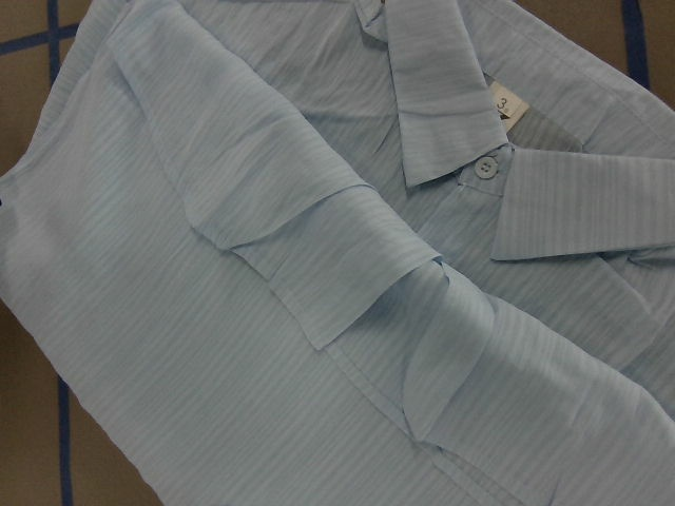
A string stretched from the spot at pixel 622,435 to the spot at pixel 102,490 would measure 32.4 cm.
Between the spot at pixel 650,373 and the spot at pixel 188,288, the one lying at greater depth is the spot at pixel 188,288.
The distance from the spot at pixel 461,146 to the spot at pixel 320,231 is 9.6 cm.
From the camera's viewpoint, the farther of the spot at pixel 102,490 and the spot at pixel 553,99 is the spot at pixel 102,490.
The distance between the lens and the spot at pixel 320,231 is 28.9 cm.
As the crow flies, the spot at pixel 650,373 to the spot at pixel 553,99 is 15.6 cm.
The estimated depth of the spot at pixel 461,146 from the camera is 28.2 cm.
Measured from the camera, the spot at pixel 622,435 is 23.6 cm away.
